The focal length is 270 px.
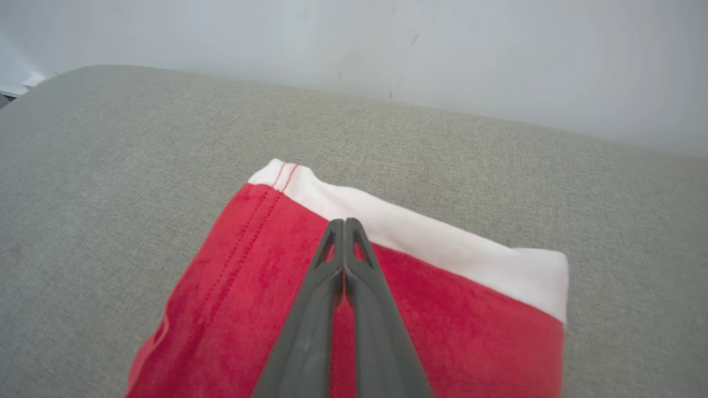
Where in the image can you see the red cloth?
(443, 309)

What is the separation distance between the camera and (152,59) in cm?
56.2

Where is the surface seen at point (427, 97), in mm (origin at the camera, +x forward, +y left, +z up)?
(433, -121, 162)

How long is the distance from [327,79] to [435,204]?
0.36 meters

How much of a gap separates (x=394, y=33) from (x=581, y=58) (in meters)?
0.24

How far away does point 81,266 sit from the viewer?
173 mm

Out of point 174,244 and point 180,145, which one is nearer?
point 174,244

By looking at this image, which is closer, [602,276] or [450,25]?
[602,276]

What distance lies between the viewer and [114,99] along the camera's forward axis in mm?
304

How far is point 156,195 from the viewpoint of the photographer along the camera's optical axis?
0.675 ft

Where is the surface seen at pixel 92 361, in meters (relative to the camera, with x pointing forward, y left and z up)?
(0.142, 0.145, -0.092)

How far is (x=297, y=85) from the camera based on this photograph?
0.50 m

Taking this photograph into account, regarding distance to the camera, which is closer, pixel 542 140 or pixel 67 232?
pixel 67 232

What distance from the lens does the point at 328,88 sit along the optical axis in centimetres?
48.2

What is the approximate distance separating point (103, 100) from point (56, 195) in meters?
0.15

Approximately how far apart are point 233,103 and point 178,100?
6.5 centimetres

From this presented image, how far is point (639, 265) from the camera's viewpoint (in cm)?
16.7

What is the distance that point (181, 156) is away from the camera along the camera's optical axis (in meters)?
0.23
